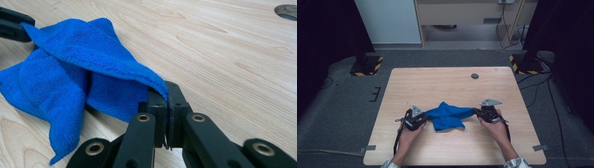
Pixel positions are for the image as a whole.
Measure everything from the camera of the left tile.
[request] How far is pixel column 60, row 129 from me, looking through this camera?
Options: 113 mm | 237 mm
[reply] 113 mm
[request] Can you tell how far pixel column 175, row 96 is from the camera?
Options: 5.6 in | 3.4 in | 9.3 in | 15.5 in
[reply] 3.4 in
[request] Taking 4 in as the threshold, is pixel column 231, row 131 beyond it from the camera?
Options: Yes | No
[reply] Yes
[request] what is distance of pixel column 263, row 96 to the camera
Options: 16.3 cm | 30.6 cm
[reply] 16.3 cm
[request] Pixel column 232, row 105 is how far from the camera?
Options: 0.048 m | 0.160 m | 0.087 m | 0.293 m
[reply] 0.160 m
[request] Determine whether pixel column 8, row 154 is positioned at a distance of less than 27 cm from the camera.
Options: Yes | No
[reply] Yes
